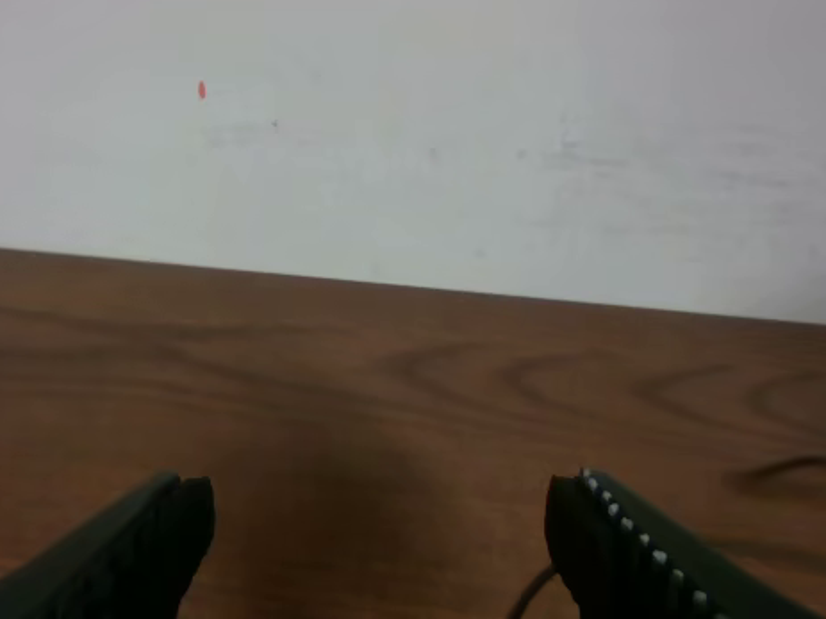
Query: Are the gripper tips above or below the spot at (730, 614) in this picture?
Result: above
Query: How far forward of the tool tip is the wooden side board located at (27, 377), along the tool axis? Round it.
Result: 29cm
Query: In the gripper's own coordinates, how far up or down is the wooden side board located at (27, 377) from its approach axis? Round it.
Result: down: 17cm
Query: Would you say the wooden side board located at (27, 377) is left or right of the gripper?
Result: left
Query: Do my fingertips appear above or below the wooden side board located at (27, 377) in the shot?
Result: below
